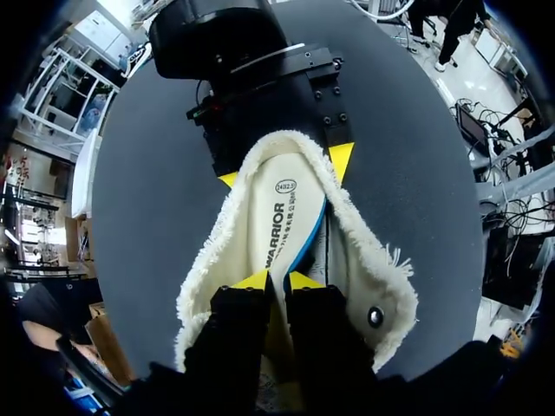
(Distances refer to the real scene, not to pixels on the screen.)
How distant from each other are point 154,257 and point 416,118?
0.364m

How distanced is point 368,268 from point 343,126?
0.096 meters

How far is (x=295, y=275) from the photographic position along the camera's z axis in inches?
3.51

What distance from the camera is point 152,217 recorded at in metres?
0.202

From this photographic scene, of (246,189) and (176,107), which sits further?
(176,107)

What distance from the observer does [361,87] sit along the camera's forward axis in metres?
0.166

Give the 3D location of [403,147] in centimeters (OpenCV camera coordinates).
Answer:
(12.6, -5.7, 14.9)

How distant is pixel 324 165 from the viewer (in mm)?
113

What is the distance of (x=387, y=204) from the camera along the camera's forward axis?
147mm

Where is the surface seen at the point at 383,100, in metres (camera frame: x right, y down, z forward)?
(0.118, -0.117, 0.158)

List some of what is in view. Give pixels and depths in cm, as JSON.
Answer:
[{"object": "insole", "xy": [282, 225], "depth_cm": 11.2}]

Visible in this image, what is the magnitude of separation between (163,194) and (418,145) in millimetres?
304

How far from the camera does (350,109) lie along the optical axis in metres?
0.165

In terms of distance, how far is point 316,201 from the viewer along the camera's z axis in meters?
0.111

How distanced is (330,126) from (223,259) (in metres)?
0.110

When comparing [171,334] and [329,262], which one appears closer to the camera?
[329,262]

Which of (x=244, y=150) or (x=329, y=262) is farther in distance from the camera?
(x=244, y=150)

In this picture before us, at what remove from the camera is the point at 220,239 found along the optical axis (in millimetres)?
95
